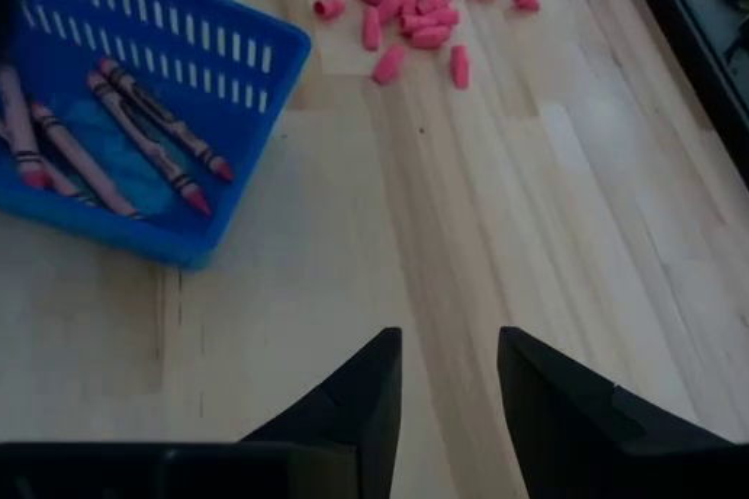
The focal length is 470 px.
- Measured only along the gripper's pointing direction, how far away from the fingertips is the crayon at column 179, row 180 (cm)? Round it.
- Approximately 12 centimetres
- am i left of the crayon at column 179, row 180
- No
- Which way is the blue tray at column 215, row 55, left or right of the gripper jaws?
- Left
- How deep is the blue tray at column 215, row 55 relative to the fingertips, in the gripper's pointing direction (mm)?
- Approximately 143 millimetres
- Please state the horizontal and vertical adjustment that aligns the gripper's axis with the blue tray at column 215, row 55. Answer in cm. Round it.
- 10 centimetres left, then 7 centimetres up
